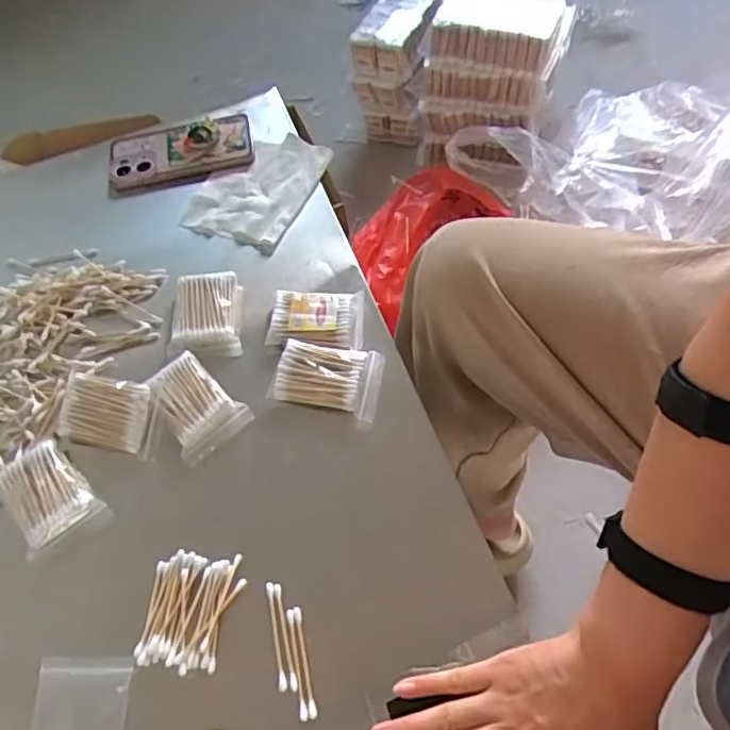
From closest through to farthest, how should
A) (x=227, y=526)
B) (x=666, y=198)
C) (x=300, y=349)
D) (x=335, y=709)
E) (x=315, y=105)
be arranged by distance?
1. (x=335, y=709)
2. (x=227, y=526)
3. (x=300, y=349)
4. (x=666, y=198)
5. (x=315, y=105)

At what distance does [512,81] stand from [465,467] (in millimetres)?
692

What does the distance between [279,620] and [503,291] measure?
293mm

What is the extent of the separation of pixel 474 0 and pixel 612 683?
108.1 centimetres

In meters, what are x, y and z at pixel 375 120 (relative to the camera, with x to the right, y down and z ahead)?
(0.020, -0.491, 1.275)

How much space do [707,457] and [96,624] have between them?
0.42 m

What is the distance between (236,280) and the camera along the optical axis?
0.62 metres

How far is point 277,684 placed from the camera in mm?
435

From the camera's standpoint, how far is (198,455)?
0.52 meters

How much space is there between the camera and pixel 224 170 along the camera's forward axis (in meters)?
0.70

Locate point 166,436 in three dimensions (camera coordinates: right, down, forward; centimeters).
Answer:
(-16.7, 6.0, 53.4)

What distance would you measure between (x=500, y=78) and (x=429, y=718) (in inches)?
38.38

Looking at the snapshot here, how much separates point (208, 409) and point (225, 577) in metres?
0.14

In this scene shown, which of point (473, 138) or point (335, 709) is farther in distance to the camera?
point (473, 138)

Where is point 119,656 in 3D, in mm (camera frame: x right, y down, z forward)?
(-174, 207, 450)

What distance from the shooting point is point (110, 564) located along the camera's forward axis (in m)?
0.48

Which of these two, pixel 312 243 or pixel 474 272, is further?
pixel 312 243

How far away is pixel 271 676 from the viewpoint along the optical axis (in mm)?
438

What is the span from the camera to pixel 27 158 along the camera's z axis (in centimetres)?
116.7

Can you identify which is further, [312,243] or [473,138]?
[473,138]

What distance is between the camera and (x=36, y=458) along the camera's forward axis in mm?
519

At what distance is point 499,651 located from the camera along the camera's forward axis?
0.44 meters

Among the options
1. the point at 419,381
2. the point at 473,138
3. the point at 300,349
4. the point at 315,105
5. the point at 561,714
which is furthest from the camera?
the point at 315,105
